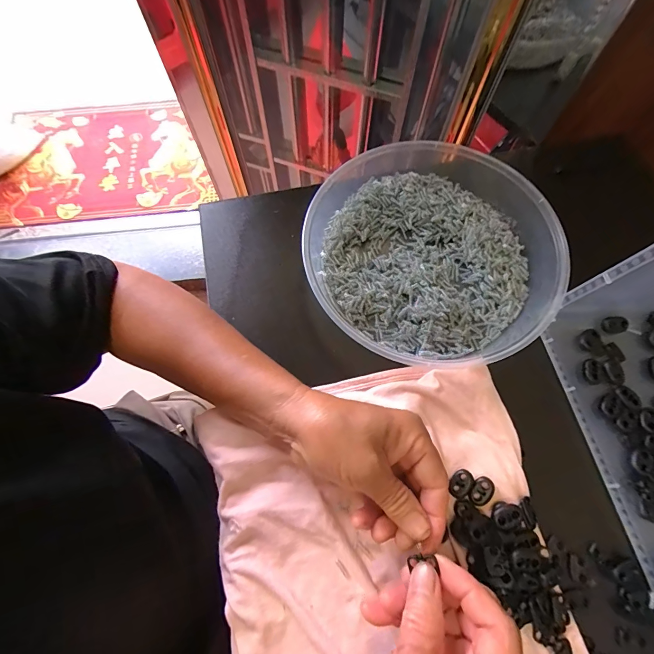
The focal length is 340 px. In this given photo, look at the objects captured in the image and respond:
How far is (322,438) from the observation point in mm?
210

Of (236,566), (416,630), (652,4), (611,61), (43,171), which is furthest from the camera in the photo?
(43,171)

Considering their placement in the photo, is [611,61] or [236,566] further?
[611,61]

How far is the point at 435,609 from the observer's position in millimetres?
183

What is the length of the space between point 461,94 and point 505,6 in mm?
82

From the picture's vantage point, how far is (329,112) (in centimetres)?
49.4

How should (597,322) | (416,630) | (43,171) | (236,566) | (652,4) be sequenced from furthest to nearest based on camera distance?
(43,171) > (652,4) > (597,322) > (236,566) > (416,630)

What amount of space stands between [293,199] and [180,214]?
3.771ft

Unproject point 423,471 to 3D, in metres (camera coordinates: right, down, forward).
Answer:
(0.061, 0.093, 0.220)

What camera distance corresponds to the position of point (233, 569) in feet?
0.814

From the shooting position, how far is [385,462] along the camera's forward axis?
213 mm

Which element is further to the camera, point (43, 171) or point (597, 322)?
point (43, 171)

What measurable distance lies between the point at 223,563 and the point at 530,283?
354 millimetres

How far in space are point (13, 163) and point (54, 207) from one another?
0.223 meters

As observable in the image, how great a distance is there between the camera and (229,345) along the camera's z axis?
0.256 metres

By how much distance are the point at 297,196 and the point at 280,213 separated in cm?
2.8

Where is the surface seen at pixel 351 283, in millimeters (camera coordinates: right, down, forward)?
(23, -41, 321)

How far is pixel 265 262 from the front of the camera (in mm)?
347

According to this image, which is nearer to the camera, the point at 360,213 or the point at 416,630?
the point at 416,630

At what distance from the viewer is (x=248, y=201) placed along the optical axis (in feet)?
1.200

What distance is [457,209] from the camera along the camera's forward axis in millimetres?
341

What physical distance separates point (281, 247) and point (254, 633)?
31.4 centimetres

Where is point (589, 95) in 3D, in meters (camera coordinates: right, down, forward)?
(0.309, -0.273, 0.405)
